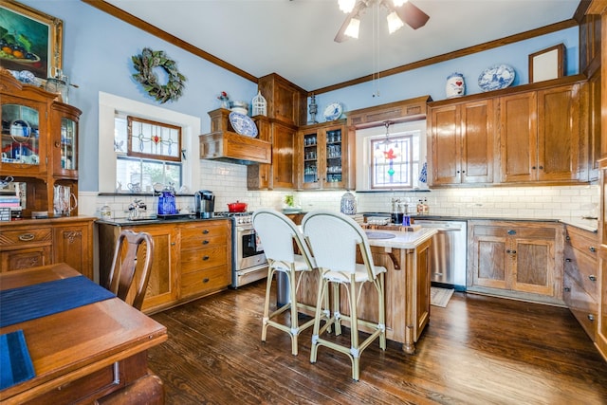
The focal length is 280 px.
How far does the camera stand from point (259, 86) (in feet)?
15.8

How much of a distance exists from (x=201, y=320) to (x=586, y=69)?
4.71 metres

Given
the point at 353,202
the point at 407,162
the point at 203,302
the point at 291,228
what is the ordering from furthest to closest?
the point at 407,162 > the point at 203,302 > the point at 353,202 > the point at 291,228

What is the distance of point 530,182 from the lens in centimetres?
329

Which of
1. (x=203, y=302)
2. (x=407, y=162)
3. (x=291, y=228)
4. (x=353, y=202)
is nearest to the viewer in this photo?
(x=291, y=228)

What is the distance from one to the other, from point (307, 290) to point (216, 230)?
4.84 ft

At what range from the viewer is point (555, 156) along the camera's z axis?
10.4 feet

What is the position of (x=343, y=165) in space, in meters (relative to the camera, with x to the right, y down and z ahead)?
(0.67, -0.62, 4.71)

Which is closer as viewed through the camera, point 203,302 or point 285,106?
point 203,302

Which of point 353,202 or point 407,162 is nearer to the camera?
point 353,202

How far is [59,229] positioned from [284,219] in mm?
1928

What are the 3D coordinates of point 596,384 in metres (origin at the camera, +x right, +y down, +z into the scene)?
(1.80, 1.12, 1.73)

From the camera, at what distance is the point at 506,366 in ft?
6.33

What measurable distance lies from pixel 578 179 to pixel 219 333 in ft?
13.1

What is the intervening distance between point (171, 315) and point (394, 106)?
3.89 meters

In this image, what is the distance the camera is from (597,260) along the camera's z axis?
2.01 m

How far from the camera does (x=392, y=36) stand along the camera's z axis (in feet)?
11.7

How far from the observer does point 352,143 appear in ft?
15.4

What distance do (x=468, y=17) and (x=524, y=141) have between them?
1576 mm

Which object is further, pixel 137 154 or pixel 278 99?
pixel 278 99

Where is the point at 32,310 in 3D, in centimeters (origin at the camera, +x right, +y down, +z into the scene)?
(-90, 36, 93)

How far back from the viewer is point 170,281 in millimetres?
2998

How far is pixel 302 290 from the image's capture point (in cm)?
269
